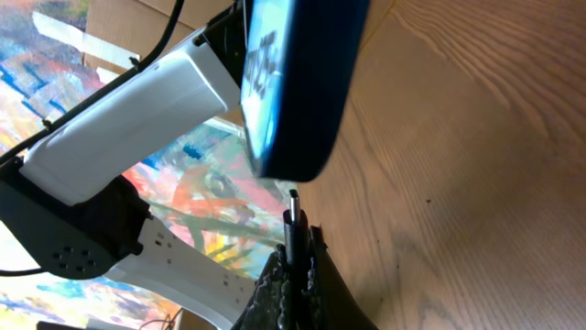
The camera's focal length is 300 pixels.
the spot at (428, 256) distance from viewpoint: 38 cm
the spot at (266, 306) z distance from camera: 6 cm
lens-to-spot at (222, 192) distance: 108 cm
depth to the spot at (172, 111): 22 cm
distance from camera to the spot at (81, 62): 75 cm
